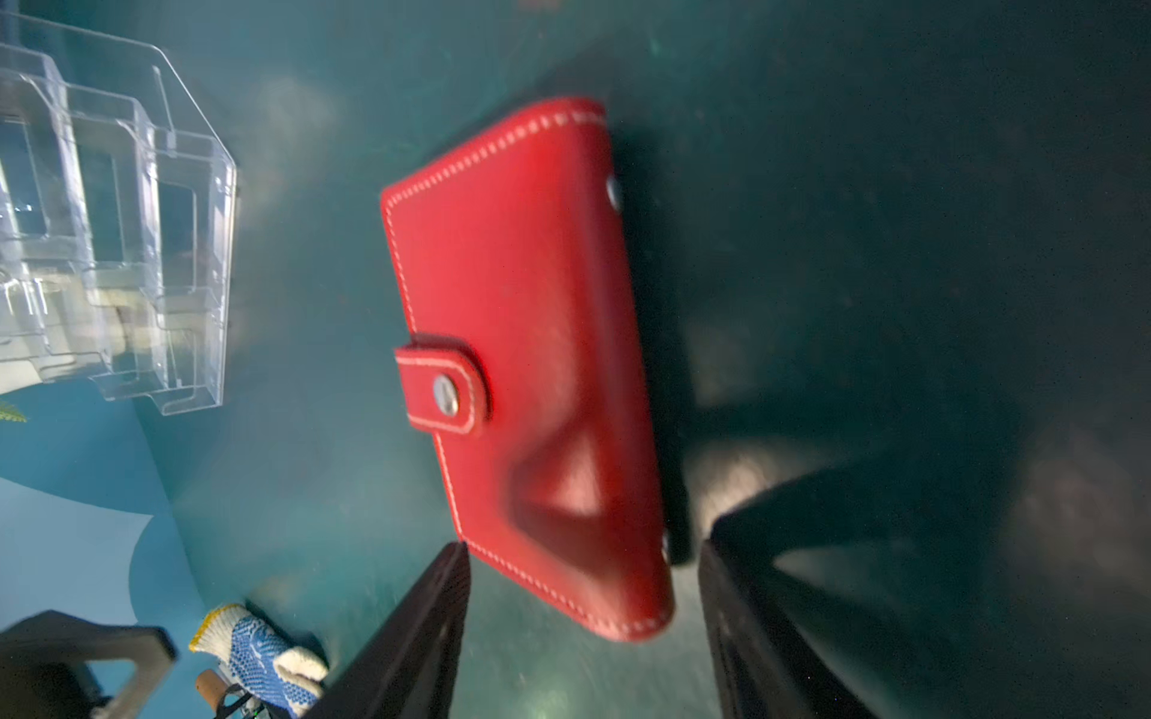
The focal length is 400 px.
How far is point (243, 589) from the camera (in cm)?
36.9
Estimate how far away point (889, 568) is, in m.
0.074
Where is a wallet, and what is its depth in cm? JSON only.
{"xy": [521, 368], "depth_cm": 9.0}
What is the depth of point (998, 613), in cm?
6.7
